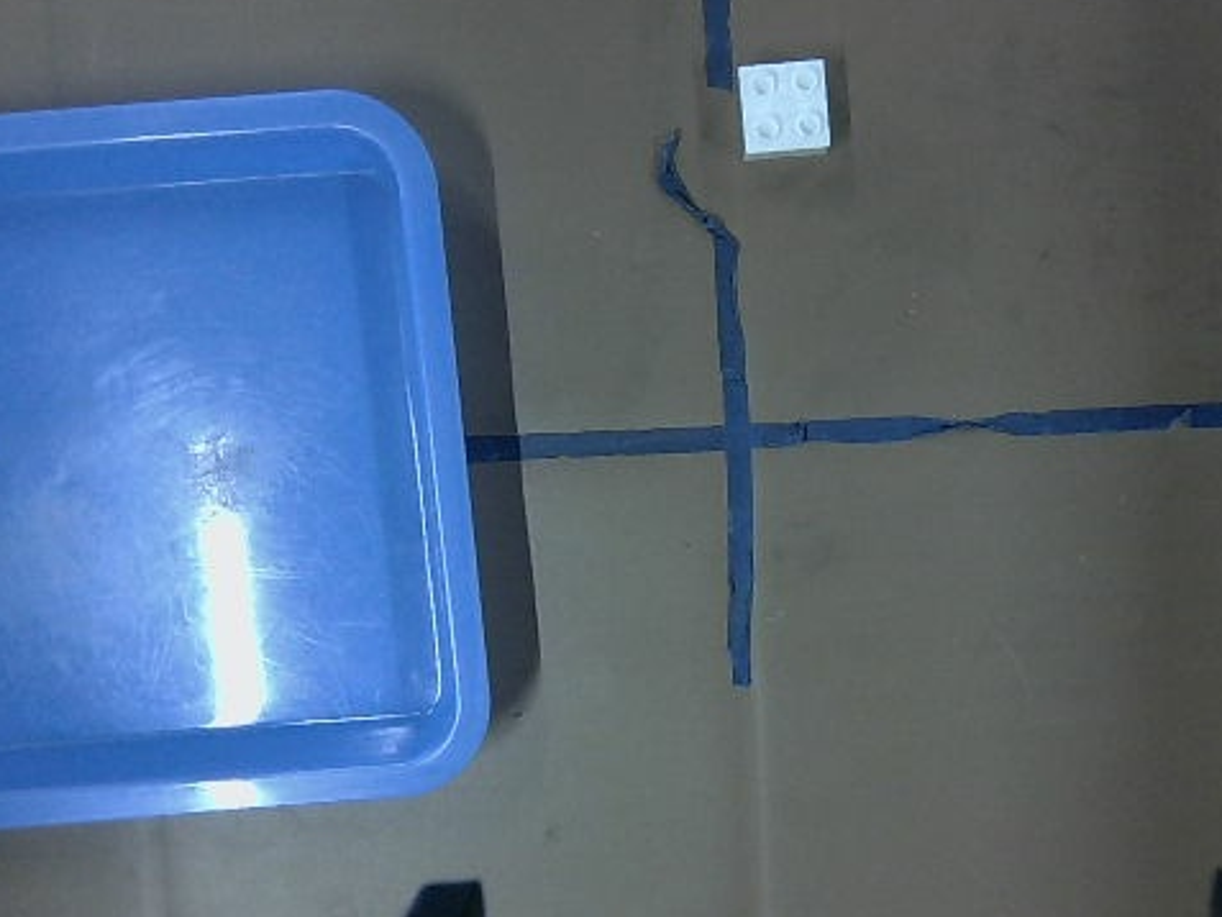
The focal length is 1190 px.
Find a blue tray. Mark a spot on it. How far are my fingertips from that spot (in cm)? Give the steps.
Where the fingertips would meet: at (841, 903), depth ≈ 16.0 cm
Blue tray: at (203, 587), depth ≈ 47.2 cm
Ahead = object depth - fingertip depth = 47.2 - 16.0 = 31.2 cm
Right of the fingertips ≈ -23.0 cm
Down from the fingertips ≈ -1.3 cm
Total distance = √(ahead² + right² + down²) = √(31.2² + (-23.0)² + (-1.3)²) = 38.8 cm
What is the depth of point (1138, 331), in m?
0.470
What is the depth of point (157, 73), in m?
0.450
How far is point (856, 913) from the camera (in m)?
0.495
